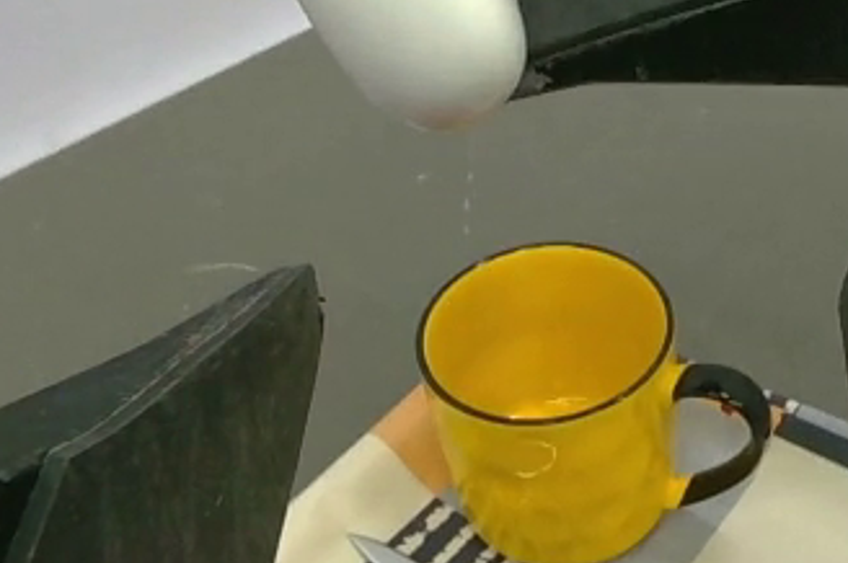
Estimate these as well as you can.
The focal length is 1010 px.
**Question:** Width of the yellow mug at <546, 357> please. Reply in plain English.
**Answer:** The yellow mug at <546, 357> measures 8.9 cm across.

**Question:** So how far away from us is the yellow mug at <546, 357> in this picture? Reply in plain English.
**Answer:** The scene depth at the yellow mug at <546, 357> is 40.1 cm.

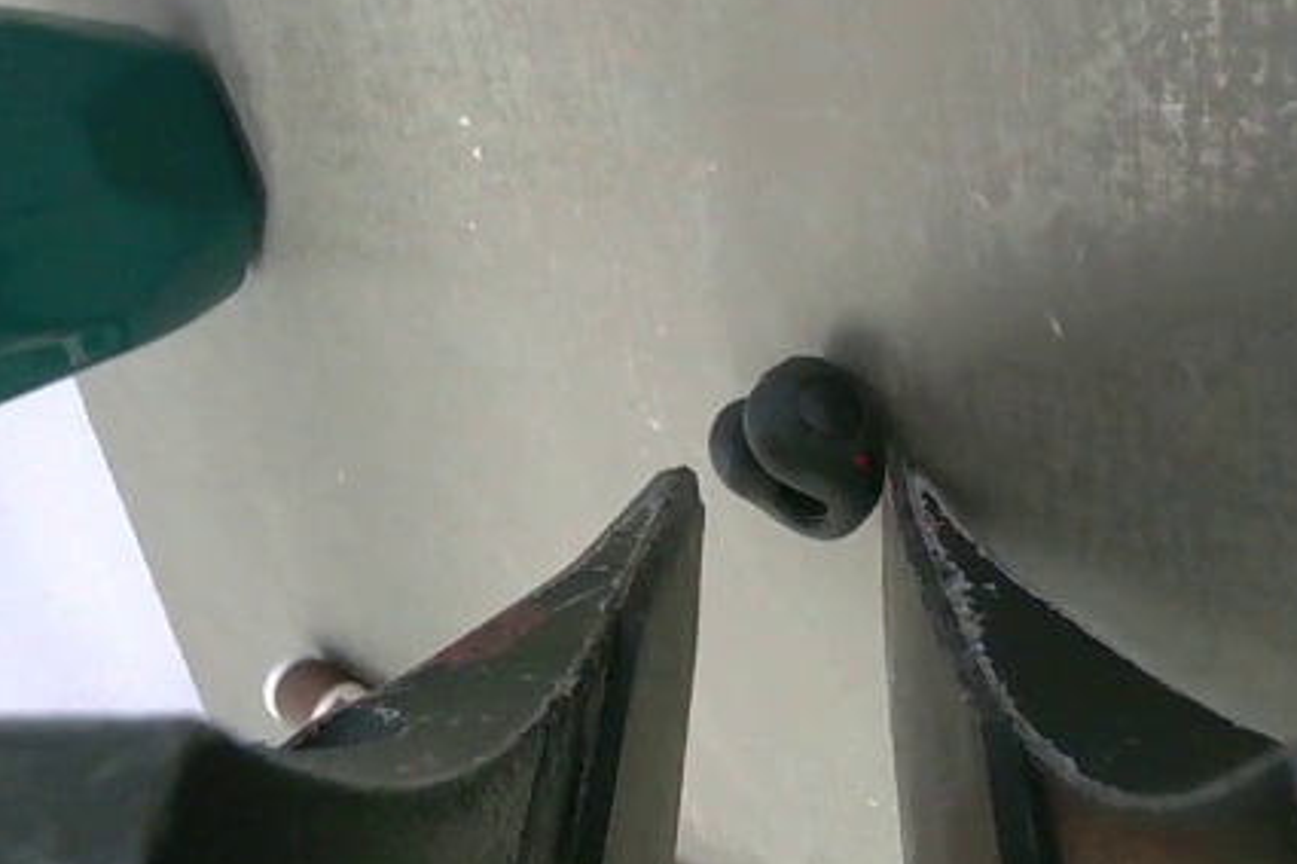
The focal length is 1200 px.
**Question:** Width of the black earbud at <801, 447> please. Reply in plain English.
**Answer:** The black earbud at <801, 447> measures 2.0 cm across.

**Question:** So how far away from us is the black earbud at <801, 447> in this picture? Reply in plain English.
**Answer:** The scene depth at the black earbud at <801, 447> is 14.3 cm.

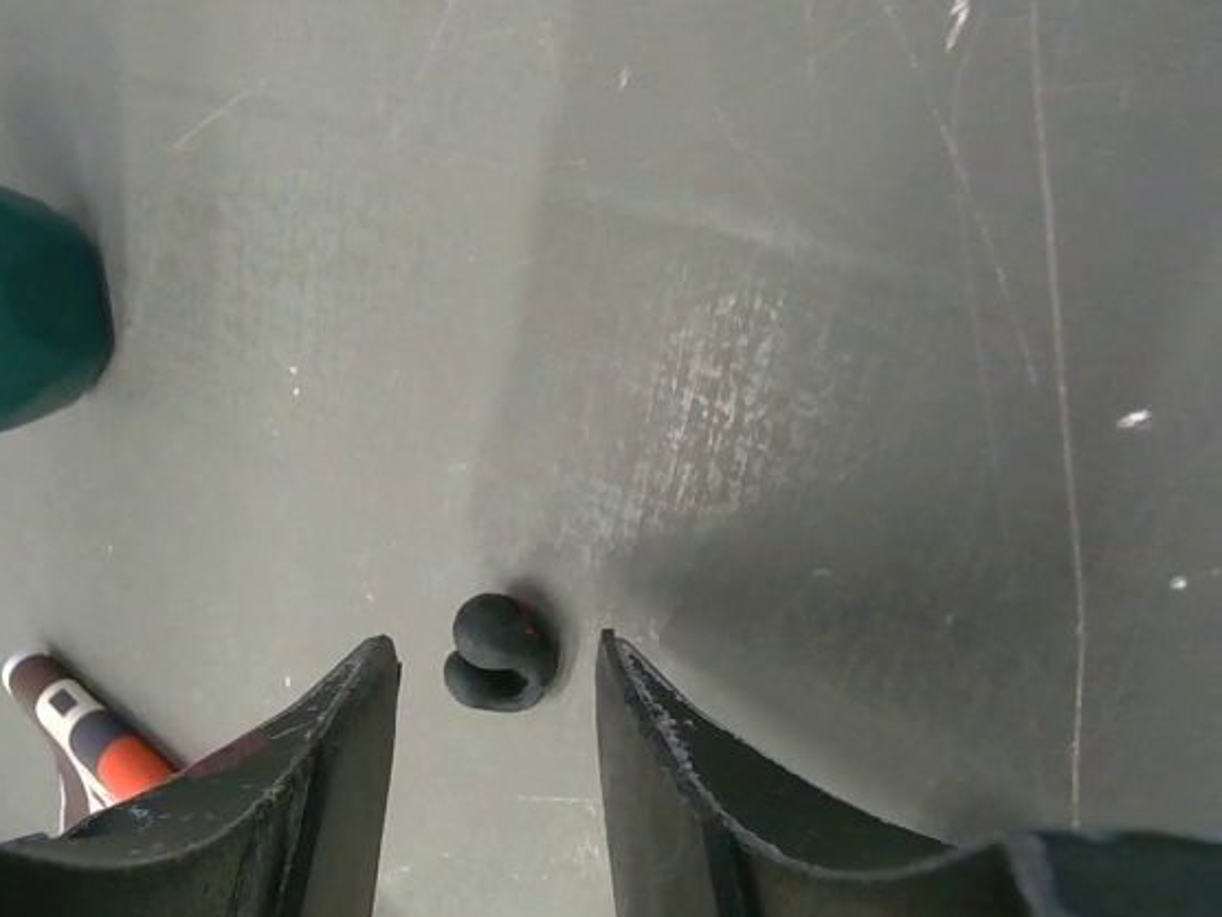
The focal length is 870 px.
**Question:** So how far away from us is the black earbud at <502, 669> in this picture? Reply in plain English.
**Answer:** The scene depth at the black earbud at <502, 669> is 17.1 cm.

